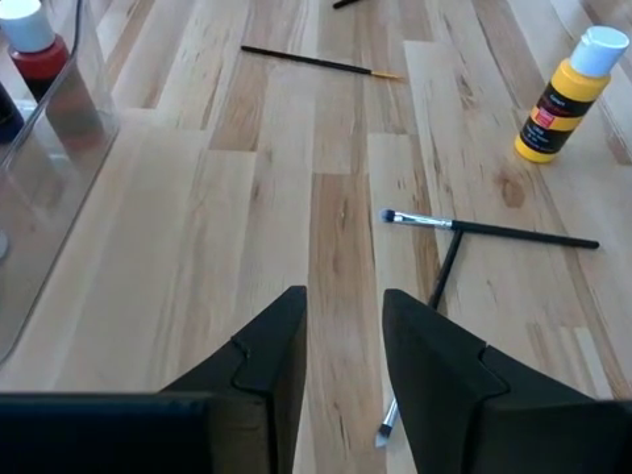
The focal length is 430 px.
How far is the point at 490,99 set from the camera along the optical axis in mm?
391

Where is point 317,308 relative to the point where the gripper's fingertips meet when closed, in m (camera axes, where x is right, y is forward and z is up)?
(-0.008, 0.152, -0.024)

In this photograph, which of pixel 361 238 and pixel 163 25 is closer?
pixel 361 238

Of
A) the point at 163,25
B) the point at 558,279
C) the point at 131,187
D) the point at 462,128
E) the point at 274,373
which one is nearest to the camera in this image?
the point at 274,373

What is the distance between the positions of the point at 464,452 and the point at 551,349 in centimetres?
22.7

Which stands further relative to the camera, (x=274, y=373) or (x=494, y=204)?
(x=494, y=204)

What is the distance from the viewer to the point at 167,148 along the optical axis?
1.092 feet

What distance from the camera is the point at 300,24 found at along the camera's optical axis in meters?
0.446

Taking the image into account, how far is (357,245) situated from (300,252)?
0.039m

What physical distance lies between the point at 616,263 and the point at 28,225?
40.3cm

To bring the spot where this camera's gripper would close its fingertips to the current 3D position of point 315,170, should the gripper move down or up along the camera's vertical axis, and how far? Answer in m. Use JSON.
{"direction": "up", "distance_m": 0.071}

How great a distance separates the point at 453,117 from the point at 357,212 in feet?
0.465

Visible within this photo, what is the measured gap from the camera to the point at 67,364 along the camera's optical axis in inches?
9.18

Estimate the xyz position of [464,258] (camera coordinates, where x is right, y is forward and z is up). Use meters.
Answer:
(0.100, 0.290, -0.015)

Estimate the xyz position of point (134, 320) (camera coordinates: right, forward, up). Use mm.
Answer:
(-108, 250, -50)

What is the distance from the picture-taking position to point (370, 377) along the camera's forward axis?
0.786 ft

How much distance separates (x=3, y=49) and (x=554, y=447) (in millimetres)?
509

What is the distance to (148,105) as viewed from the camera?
1.182 ft

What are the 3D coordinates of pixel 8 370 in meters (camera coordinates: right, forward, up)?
(-0.169, 0.229, -0.074)

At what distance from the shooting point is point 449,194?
322mm

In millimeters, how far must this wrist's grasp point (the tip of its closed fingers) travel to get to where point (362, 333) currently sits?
151

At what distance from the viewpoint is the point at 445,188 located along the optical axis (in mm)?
325

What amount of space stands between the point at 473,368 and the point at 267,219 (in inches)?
9.53

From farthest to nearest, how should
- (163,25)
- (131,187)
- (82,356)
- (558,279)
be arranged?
(163,25)
(131,187)
(558,279)
(82,356)

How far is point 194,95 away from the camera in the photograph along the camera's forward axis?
1.220ft

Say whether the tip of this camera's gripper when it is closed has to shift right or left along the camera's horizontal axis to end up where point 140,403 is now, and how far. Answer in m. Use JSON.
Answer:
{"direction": "left", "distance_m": 0.023}

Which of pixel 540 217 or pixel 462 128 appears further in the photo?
pixel 462 128
